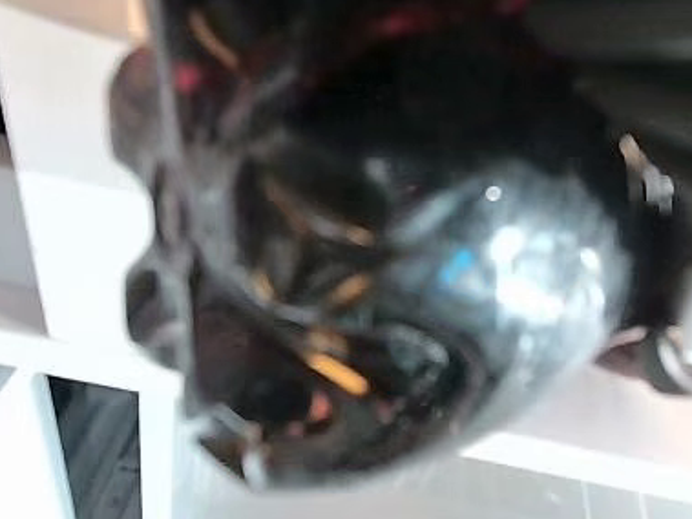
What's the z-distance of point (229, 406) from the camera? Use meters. 0.069m
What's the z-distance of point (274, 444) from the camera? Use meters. 0.068m
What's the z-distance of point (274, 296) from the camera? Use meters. 0.065m
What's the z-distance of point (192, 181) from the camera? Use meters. 0.068m
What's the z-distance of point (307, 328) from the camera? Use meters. 0.066m
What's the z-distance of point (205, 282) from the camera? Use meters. 0.069m
